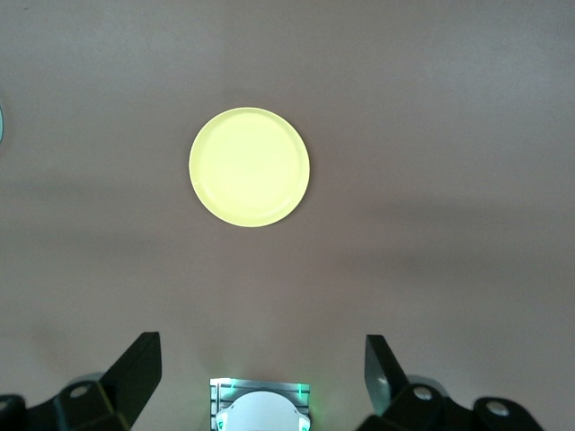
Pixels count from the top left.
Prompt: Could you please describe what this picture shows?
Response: A pale yellow plate lies on a plain greyish-brown surface, with two black gripper fingers and a white, rounded part with greenish lights at the bottom edge, and a sliver of a bluish object at the left edge.

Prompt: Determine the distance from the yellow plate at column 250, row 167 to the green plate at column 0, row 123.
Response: 39.2 cm.

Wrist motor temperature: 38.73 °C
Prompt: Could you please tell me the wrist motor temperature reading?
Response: 38.73 °C

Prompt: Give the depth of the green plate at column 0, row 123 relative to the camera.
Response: 53.4 cm.

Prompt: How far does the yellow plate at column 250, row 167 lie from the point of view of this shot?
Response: 54.8 cm.

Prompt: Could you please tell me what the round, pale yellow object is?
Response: It looks like a plain, shallow plate with a raised rim.

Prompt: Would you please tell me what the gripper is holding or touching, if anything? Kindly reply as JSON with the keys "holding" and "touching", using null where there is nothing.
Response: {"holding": null, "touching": null}

